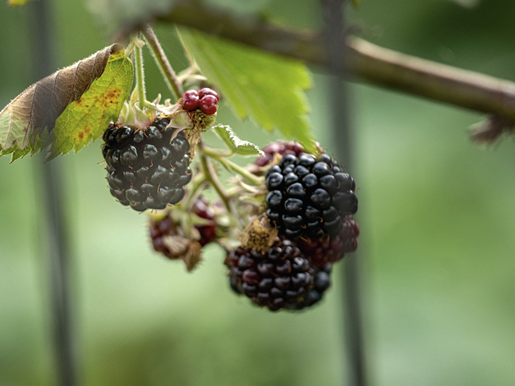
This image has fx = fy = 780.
From the camera's point of view, which is nearer: the green leaf seen at [255, 83] or the ripe black blackberry seen at [146, 164]?
Answer: ripe black blackberry
What's the minimum gripper opening that fits around the ripe black blackberry seen at [146, 164] in millimetres? Just the number.
Answer: 18
Quick check: how far is the ripe black blackberry seen at [146, 164] from the green leaf seen at [255, 83] in millimetres? Just the number.
Answer: 52
